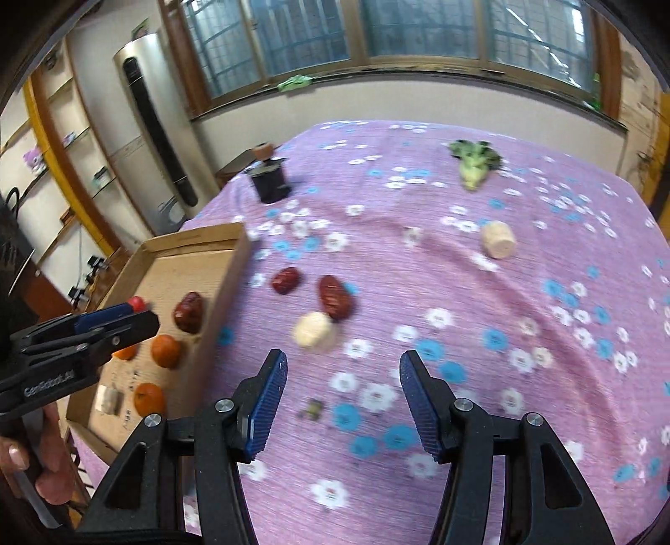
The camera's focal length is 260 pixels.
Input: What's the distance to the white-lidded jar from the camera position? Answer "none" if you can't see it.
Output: none
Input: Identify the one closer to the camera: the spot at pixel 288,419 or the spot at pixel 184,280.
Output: The spot at pixel 288,419
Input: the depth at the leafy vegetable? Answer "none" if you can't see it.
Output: 0.325m
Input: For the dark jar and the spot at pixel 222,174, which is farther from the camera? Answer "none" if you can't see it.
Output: The spot at pixel 222,174
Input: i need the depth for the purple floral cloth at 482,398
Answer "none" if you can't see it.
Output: 0.158m
